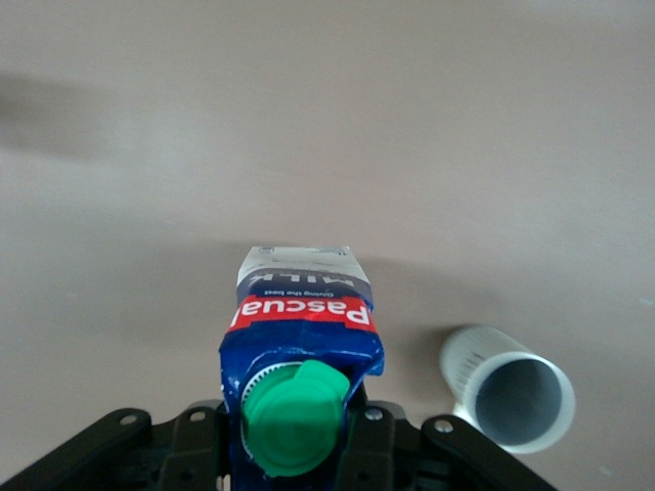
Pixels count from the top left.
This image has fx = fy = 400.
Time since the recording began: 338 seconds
Query: Need the farther of the surface at <66, 181> and the carton at <302, 317> from the camera. Format: JSON
Result: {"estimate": "surface at <66, 181>"}
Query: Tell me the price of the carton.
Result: I can't tell its price from the photo.
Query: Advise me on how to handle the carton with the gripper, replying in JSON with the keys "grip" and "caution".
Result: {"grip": "Hold it by its opposite sides with gentle, even pressure", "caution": "Avoid squeezing hard, as the carton could crumple or leak"}
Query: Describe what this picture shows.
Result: A black gripper reaches in from the bottom of the view around a blue Pascual milk carton with a green cap, and a white hollow cylinder lies to its right on a plain pale surface.
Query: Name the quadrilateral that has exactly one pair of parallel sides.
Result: It is a trapezoid, also called a trapezium in British English.
Query: Give me the range from the camera to the surface at <504, 428>. Give it in millimeters. Format: JSON
Result: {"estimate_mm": 350}
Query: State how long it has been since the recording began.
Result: 338 seconds
